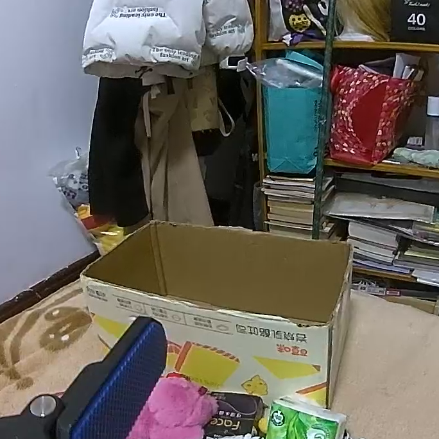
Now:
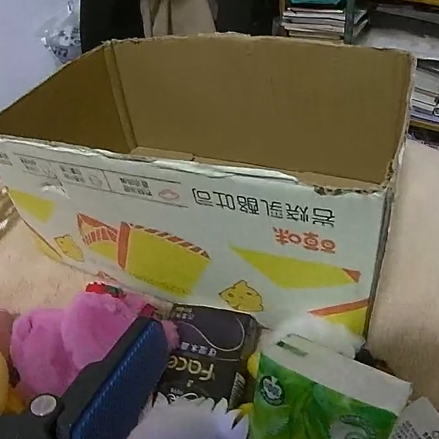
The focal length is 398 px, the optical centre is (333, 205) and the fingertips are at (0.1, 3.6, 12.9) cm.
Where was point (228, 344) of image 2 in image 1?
[248, 411]
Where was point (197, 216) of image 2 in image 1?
[236, 339]
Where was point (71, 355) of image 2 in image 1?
[155, 413]
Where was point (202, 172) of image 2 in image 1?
[242, 316]
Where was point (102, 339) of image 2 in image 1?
[178, 403]
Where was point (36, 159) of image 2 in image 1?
[132, 301]
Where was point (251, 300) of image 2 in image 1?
[261, 388]
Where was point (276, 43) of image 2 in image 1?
[268, 237]
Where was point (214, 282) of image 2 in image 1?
[239, 377]
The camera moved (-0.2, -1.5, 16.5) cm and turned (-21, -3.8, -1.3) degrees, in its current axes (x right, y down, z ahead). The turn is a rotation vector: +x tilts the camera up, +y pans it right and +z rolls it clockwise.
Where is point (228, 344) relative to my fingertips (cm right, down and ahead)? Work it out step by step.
In image 1: (248, 411)
Lens distortion: too large to triangulate
Depth: about 18.3 cm
Right of the camera: about -5.2 cm
Down from the camera: about 6.9 cm
From the fingertips = (right, down, depth) - fingertips = (-5.2, 6.9, 18.3) - (0.1, 3.6, 12.9) = (-5.3, 3.3, 5.4) cm
Would the fingertips close on that exact spot? no
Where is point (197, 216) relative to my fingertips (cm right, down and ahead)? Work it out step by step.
In image 1: (236, 339)
Lens distortion: too large to triangulate
Depth: about 15.7 cm
Right of the camera: about -5.6 cm
Down from the camera: about 0.5 cm
From the fingertips = (right, down, depth) - fingertips = (-5.6, 0.5, 15.7) - (0.1, 3.6, 12.9) = (-5.7, -3.1, 2.8) cm
Would the fingertips close on that exact spot? no
